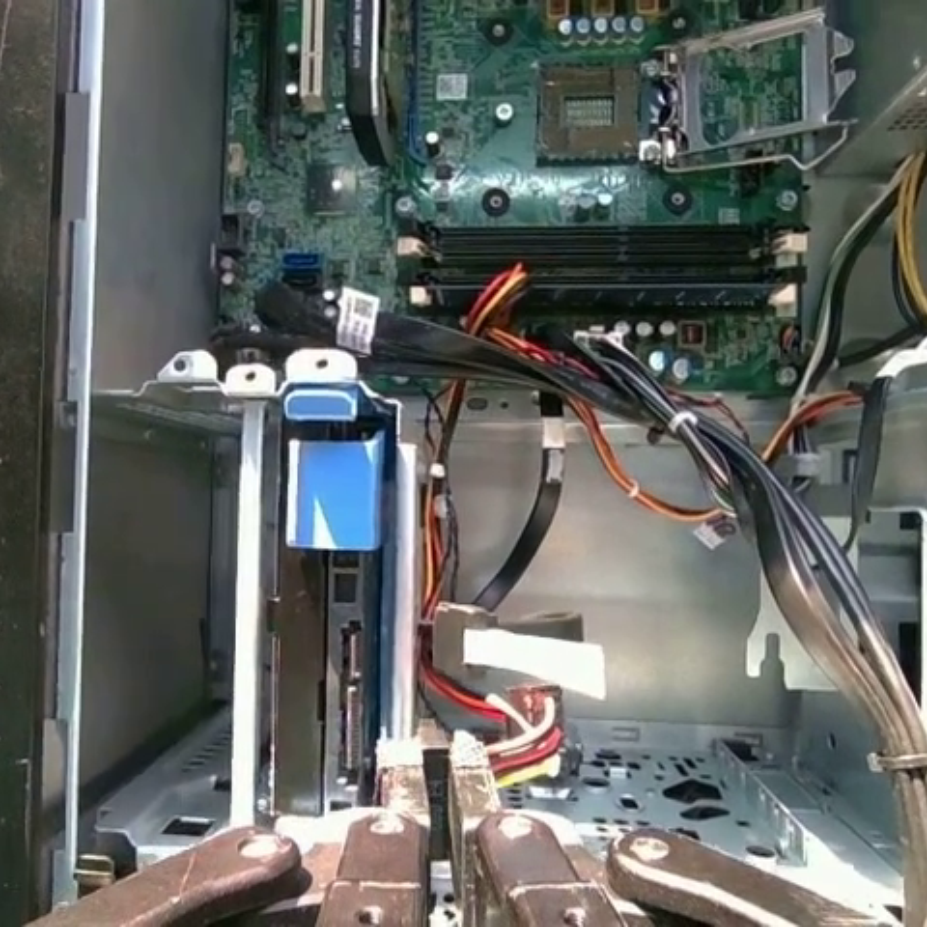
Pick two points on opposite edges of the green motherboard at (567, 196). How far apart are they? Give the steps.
Real span ≈ 24.3 cm
Opposite edges: (224, 196), (804, 196)
Apparent span = 804 - 224 = 580 px
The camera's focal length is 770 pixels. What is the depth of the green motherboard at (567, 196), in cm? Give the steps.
Depth = focal length × real span / apparent span = 770 × 24.3 / 580 = 32.3 cm
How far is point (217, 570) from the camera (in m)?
0.345
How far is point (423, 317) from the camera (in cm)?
32.7
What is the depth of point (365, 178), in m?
0.331
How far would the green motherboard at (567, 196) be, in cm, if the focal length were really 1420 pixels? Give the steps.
Depth = focal length × real span / apparent span = 1420 × 24.3 / 580 = 59.5 cm
